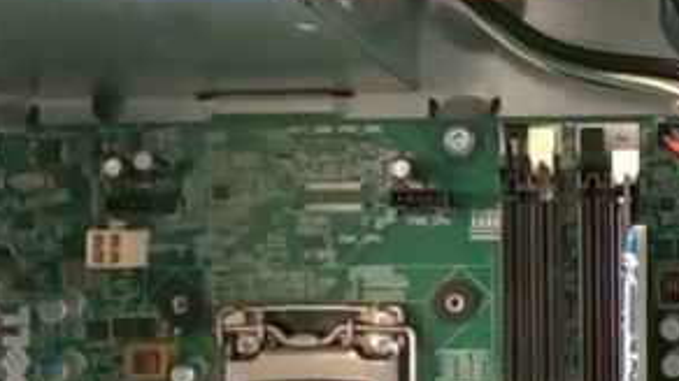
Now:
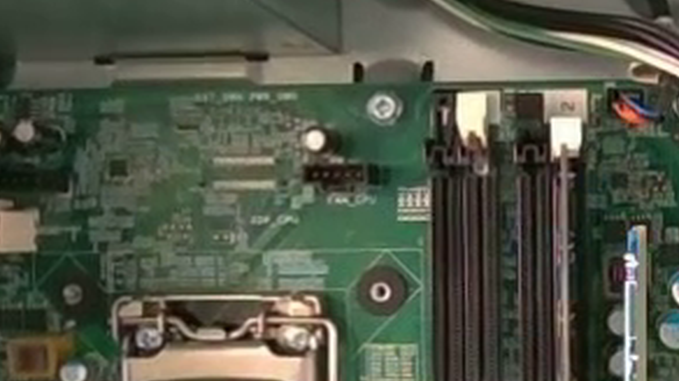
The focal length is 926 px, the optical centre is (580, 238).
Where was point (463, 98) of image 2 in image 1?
[534, 132]
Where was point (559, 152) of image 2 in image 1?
[621, 180]
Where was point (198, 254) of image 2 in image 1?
[291, 269]
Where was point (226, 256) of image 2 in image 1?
[316, 271]
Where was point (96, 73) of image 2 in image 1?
[197, 107]
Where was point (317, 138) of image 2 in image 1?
[403, 167]
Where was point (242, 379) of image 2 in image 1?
out of view
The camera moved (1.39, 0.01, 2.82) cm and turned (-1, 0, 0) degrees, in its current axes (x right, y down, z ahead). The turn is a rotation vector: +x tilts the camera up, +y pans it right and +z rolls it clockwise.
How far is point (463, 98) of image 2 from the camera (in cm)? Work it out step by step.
Match in image 1: (534, 132)
Lens distortion: small
With the camera's turn undone = (534, 132) rotated by (1, 0, 0) degrees = (534, 116)
Parallax in x = 534 - 463 = 71 px
Pixels from centre = 534 - 580 = -46 px
Depth = (focal length × move right - pixels from centre × move ahead) / parallax = (926 × 1.39 - (-46) × 2.82) / 71 = (1287.14 - (-129.72)) / 71 = 1416.86 / 71 = 20.0 cm
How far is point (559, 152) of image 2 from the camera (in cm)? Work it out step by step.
Match in image 1: (621, 180)
Lens distortion: small
With the camera's turn undone = (621, 180) rotated by (1, 0, 0) degrees = (621, 164)
Parallax in x = 621 - 559 = 62 px
Pixels from centre = 621 - 580 = 41 px
Depth = (focal length × move right - pixels from centre × move ahead) / parallax = (926 × 1.39 - 41 × 2.82) / 62 = (1287.14 - 115.62) / 62 = 1171.52 / 62 = 18.9 cm
